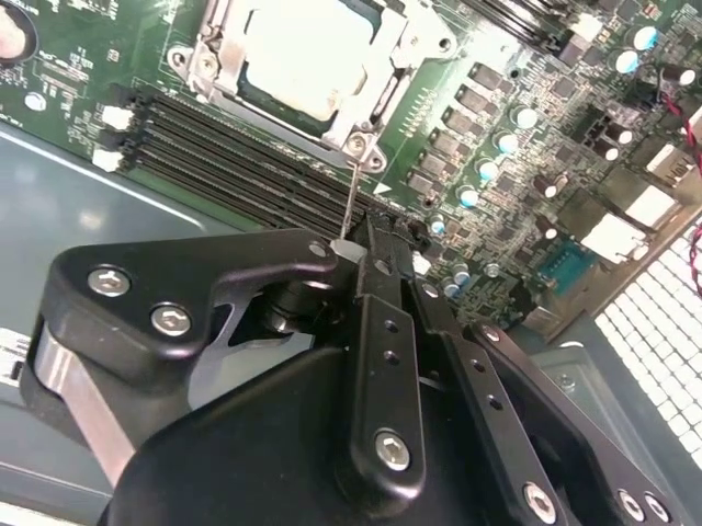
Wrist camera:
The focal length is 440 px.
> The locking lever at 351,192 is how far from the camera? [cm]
around 20.4 centimeters
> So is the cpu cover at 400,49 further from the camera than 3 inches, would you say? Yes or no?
yes
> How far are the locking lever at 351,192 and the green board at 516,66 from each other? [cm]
around 8.7 centimeters
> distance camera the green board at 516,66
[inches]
around 7.0 inches
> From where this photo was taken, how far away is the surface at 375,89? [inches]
around 7.0 inches
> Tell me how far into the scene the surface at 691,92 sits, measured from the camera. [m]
around 0.178 meters
